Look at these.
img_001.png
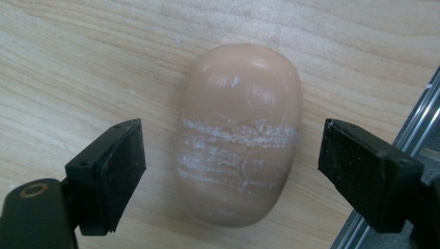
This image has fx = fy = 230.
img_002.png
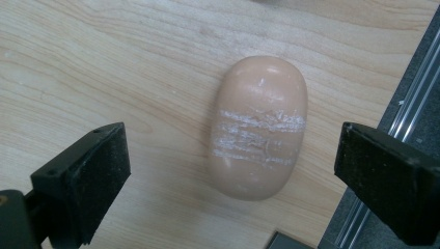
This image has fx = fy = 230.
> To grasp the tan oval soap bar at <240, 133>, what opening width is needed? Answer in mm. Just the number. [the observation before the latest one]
54
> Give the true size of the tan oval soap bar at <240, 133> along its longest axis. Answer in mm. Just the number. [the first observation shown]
85
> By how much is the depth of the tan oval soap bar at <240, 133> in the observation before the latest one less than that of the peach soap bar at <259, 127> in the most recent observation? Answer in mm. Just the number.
32
